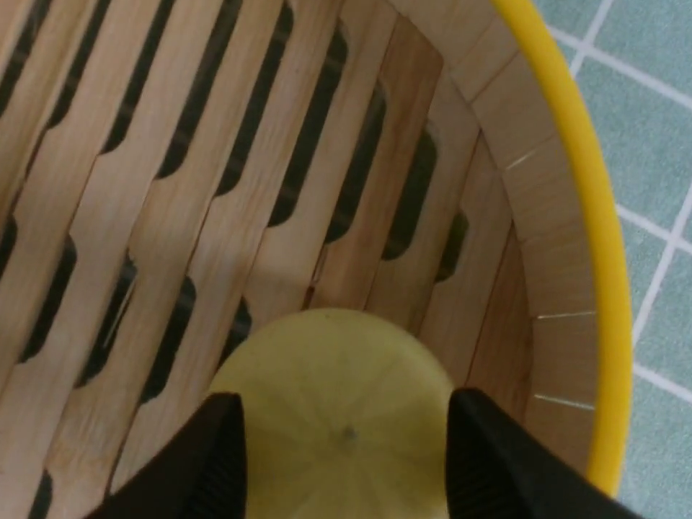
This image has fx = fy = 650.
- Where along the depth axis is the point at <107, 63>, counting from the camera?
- 16.6 cm.
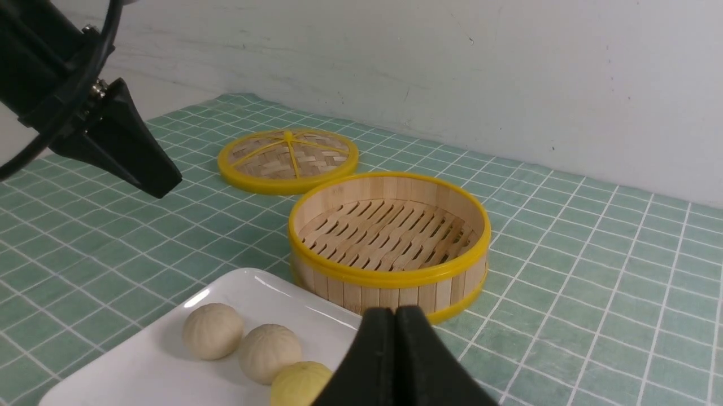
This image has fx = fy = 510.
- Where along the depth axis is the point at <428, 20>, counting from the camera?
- 82.8 cm.
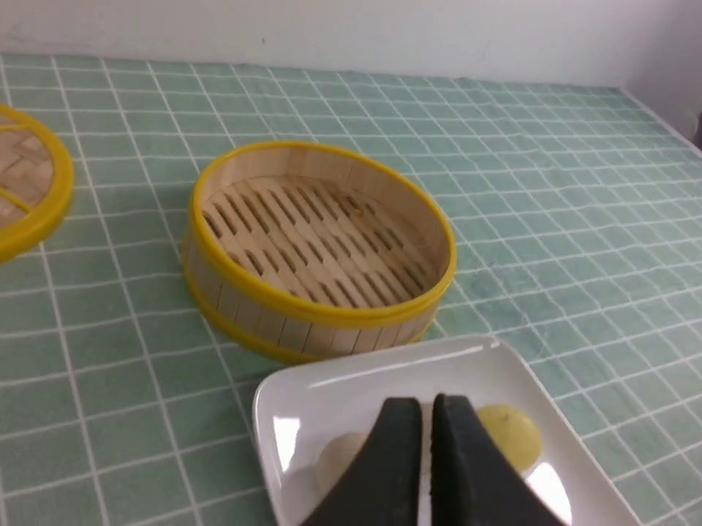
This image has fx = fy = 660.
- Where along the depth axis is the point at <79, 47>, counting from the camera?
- 74.3 cm.
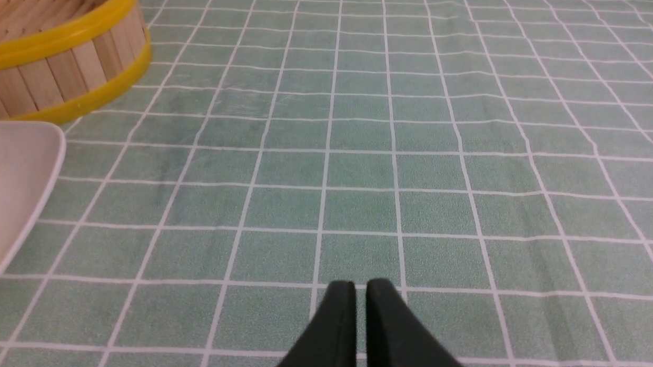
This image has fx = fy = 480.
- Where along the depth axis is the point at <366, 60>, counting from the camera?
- 43.9 cm.
